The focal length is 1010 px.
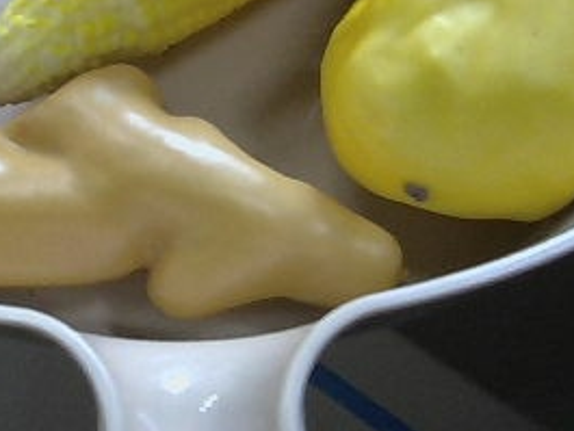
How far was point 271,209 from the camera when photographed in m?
0.182

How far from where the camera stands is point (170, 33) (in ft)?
0.671

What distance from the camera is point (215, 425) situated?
0.139m

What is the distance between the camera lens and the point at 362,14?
19.6 cm

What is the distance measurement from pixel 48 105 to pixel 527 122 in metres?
0.088

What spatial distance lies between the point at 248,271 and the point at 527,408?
0.940ft

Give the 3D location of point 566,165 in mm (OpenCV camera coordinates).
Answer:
(50, -9, 193)

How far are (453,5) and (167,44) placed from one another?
5.7 cm

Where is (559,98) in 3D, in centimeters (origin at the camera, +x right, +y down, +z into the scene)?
(4.8, -2.1, 18.9)

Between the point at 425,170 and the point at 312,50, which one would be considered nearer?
the point at 425,170

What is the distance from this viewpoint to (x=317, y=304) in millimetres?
189

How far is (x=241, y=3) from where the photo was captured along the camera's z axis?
21.3 cm

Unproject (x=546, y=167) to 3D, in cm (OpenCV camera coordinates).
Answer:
(4.7, -0.9, 19.3)

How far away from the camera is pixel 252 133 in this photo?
0.216m

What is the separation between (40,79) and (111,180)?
0.033 m

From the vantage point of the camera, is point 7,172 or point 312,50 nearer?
point 7,172

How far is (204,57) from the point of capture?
217 millimetres

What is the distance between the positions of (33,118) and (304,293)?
61 millimetres

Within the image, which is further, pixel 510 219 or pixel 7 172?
pixel 510 219

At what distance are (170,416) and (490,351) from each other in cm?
32.3

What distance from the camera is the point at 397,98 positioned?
18.9 centimetres
